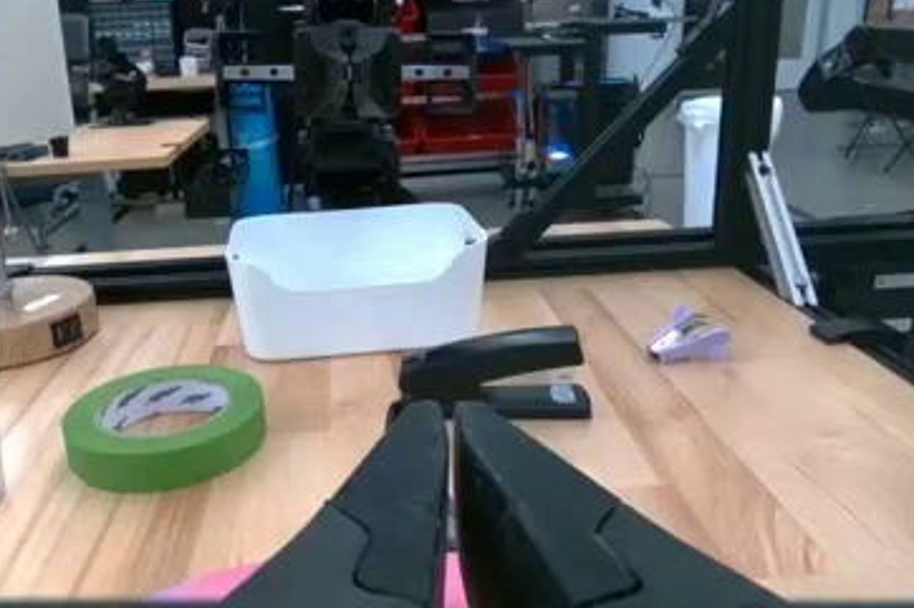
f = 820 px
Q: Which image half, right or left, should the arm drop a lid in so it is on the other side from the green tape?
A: Right.
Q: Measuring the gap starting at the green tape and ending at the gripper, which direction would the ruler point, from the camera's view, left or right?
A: Right.
